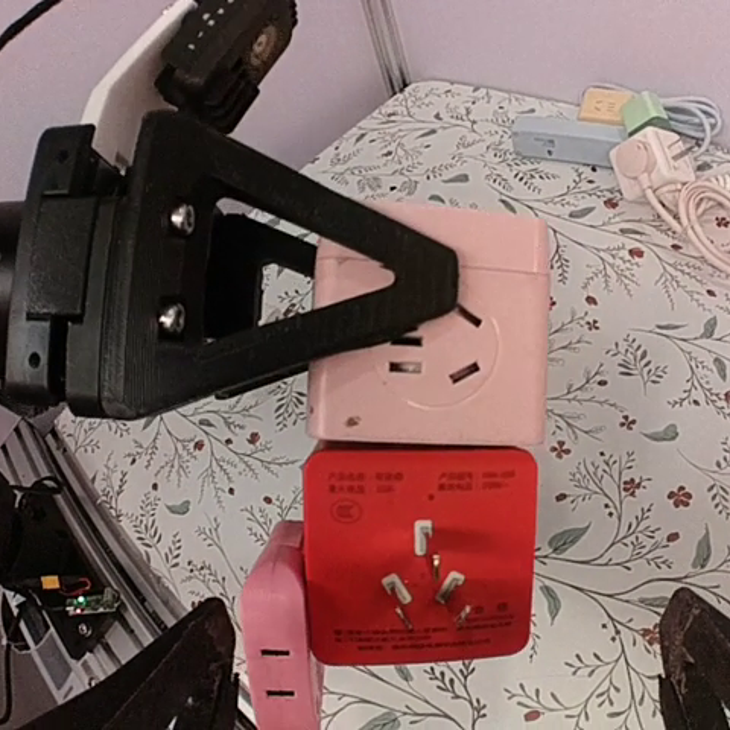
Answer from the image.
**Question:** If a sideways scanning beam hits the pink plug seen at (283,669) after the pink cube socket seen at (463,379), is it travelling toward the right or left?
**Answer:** Left

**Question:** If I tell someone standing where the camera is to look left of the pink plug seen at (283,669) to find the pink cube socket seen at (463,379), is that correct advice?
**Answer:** No

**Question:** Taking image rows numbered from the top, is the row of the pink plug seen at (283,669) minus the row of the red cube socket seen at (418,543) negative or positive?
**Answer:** Positive

